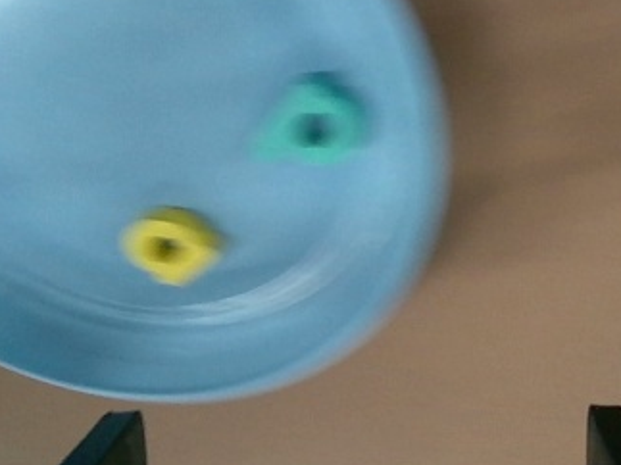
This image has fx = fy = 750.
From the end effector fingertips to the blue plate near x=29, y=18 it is 6.1in.
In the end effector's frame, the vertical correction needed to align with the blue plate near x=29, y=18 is 3.7in up.
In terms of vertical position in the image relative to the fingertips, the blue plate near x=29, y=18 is further up.
